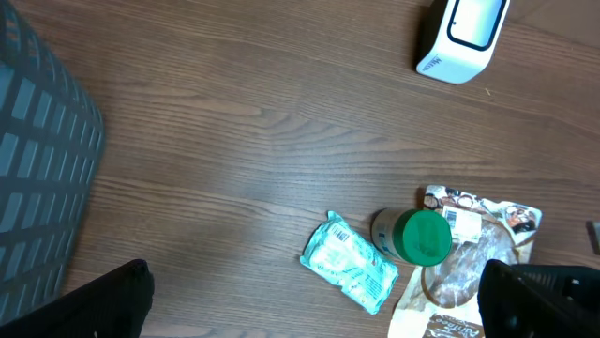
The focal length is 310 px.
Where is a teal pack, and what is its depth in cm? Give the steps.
Position in the image: (340, 256)
Opposite edges: (314, 235), (390, 291)
Size in the image = √((390 - 314)² + (291 - 235)²) = 94 px
Actual size ≈ 12.1 cm
Depth = focal length · actual size / size in the image = 310 · 12.1 / 94 = 39.9 cm
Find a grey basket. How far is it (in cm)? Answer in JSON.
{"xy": [51, 118], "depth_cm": 24.0}
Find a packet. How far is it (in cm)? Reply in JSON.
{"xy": [494, 226], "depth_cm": 43.4}
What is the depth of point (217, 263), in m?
0.38
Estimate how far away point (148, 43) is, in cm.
39.1
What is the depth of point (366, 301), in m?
0.39
